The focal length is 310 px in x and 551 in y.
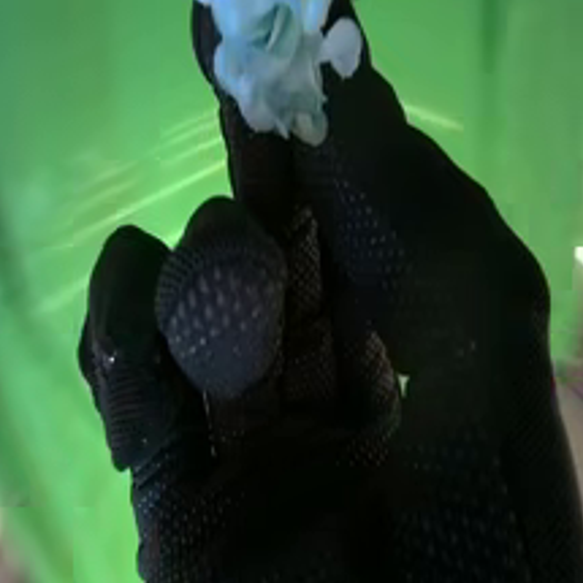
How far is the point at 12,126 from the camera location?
0.617 metres

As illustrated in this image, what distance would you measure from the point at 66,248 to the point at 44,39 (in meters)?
0.239

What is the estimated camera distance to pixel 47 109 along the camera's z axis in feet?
2.032

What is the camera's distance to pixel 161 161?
0.663 m

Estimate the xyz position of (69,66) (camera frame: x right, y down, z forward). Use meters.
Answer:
(-0.445, -0.254, 0.608)

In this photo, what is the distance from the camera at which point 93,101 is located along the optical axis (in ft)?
2.055

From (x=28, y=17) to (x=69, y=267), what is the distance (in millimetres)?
284

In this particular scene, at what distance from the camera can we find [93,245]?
68.5 centimetres

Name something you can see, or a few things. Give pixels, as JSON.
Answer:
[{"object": "pale blue flower", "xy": [272, 47]}]

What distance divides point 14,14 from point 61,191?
0.192 metres

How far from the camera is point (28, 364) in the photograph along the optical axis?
71.2 cm

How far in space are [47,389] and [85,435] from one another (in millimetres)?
104

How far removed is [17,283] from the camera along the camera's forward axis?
67.6cm

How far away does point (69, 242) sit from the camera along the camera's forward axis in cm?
67.8

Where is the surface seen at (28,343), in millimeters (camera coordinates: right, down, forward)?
(-606, 67, 703)
